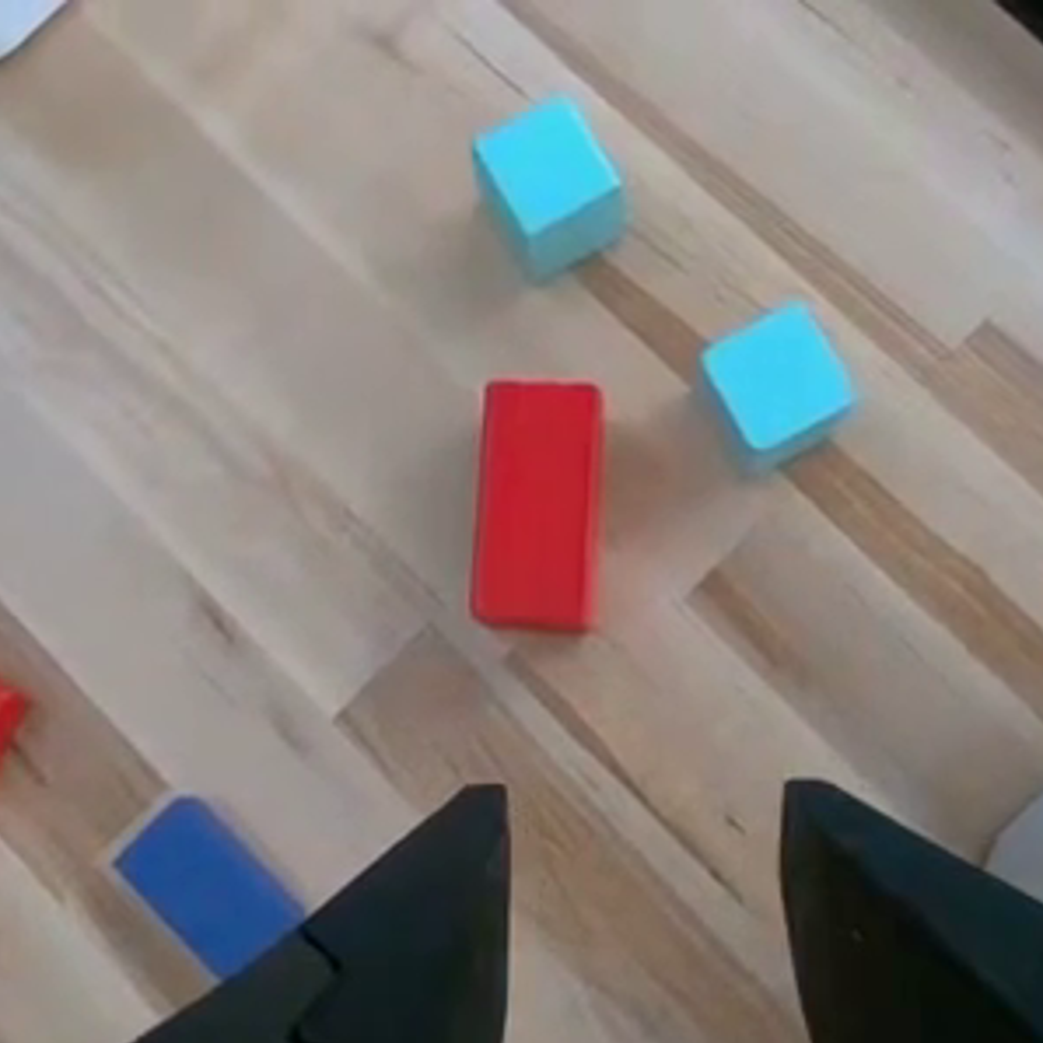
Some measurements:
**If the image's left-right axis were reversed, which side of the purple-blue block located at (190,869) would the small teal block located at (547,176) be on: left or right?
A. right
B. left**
B.

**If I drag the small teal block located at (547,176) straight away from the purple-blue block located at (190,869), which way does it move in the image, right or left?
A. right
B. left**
A.

